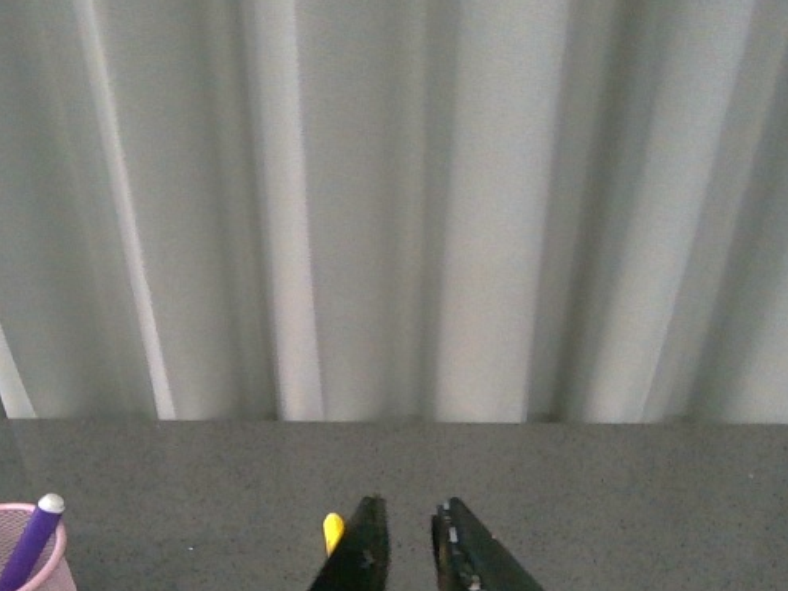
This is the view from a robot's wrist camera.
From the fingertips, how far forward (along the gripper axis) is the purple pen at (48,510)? 7.4 in
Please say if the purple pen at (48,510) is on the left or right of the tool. left
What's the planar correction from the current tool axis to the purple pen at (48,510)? left by 6.8 in, down by 6.7 in
